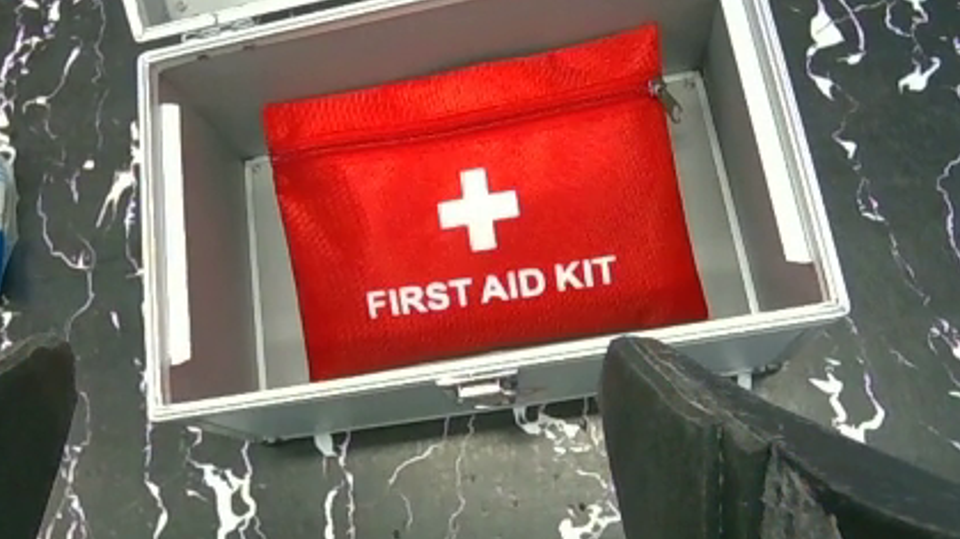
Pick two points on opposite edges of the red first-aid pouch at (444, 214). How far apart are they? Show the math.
True size ≈ 17.9 cm
Opposite edges: (290, 242), (673, 173)
Size in the image = √((673 - 290)² + (242 - 173)²) = 389 px
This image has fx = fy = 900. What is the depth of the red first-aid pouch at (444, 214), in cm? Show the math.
Depth = focal length × true size / size in the image = 900 × 17.9 / 389 = 41.4 cm
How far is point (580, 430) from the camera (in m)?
0.419
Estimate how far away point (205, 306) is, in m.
0.386
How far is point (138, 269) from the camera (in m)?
0.493
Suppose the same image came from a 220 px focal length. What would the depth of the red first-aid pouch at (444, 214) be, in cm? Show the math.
Depth = focal length × true size / size in the image = 220 × 17.9 / 389 = 10.1 cm
